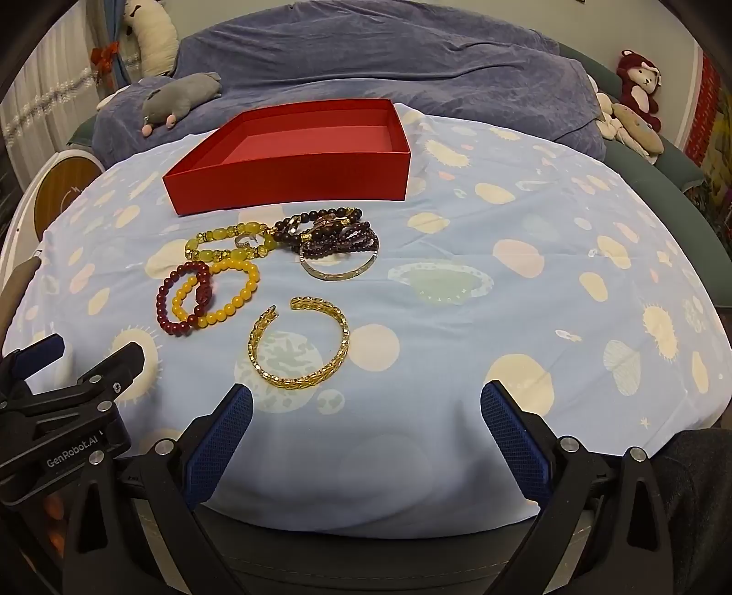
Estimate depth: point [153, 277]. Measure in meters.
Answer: roughly 0.19m
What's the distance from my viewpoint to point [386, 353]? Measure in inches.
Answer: roughly 6in
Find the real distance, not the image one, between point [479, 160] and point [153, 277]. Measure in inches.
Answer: roughly 15in
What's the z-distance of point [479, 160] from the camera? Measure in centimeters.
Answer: roughly 32cm
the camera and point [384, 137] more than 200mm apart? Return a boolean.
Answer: true
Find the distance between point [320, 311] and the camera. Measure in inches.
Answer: roughly 7in
